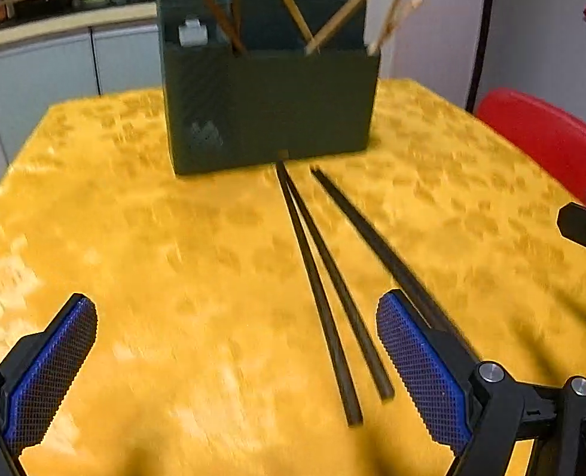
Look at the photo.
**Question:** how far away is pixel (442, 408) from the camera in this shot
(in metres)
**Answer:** About 0.074 metres.

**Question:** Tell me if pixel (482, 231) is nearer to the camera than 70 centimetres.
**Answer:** Yes.

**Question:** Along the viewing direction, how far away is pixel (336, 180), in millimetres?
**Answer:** About 346 millimetres.

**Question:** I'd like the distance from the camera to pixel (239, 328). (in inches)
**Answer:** About 8.3 inches.

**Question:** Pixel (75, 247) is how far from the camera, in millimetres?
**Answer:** About 245 millimetres.

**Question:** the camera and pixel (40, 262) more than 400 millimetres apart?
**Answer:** No.

